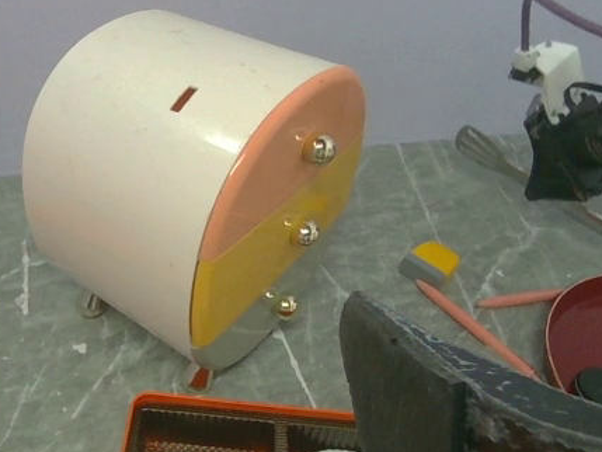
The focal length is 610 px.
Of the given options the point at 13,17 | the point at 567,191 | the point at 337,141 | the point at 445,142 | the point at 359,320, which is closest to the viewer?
the point at 359,320

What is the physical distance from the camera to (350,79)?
0.44 m

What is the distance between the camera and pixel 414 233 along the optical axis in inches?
28.10

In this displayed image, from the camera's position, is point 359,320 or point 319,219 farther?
point 319,219

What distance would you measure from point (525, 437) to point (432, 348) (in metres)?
0.04

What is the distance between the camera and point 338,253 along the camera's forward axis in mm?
664

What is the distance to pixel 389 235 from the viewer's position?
70.3 centimetres

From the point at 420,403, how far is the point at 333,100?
342 mm

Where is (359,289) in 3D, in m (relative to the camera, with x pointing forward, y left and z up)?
(0.626, -0.056, -0.064)

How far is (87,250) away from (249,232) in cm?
12.2

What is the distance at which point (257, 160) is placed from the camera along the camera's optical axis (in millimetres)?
359

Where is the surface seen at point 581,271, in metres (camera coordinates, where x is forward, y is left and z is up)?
(0.712, -0.296, -0.049)

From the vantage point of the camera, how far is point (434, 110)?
0.86 metres

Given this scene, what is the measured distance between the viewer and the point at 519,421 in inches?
3.07

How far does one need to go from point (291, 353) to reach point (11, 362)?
24.2cm

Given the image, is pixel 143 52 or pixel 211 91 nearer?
pixel 211 91

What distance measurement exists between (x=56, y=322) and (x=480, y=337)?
0.39 metres

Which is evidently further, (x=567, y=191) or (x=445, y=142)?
(x=445, y=142)

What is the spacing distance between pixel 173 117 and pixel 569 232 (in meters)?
0.56

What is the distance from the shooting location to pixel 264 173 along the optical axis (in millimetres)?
375

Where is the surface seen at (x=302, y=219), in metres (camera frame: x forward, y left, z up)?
(0.460, 0.001, 0.005)

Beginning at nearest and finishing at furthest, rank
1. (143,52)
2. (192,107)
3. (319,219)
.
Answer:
(192,107) → (143,52) → (319,219)

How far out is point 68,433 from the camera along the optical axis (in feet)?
1.44
